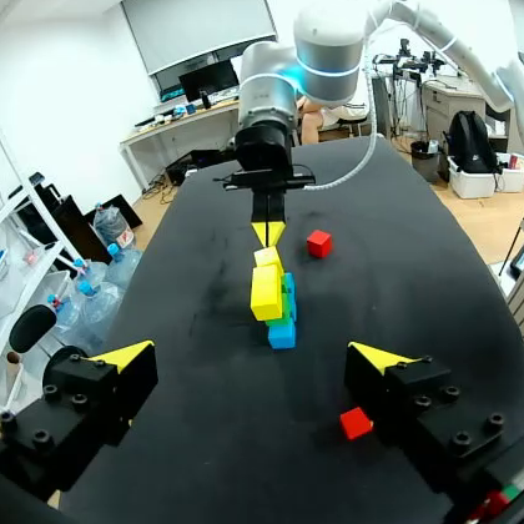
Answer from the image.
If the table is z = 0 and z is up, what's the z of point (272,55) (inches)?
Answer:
12.6in
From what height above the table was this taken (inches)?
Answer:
12.5in
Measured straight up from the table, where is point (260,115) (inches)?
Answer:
9.1in
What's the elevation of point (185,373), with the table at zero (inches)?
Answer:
0.0in
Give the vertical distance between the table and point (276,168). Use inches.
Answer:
6.5in
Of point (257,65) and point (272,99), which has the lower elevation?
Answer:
point (272,99)
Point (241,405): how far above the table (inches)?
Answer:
0.0in
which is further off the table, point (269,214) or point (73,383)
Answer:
point (73,383)
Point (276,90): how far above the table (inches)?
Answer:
10.3in
